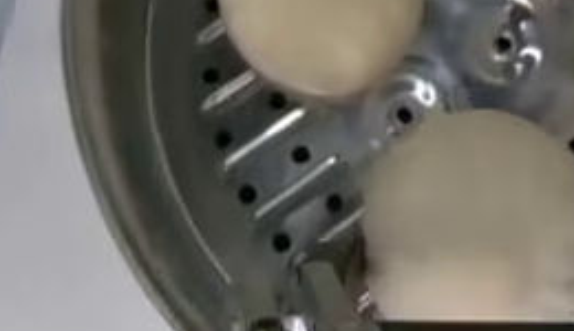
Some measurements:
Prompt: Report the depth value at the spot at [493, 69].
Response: 28.2 centimetres

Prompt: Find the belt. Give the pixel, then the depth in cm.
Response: I can't tell, because I don't see any belt.

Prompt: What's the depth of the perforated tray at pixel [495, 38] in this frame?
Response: 28.2 centimetres

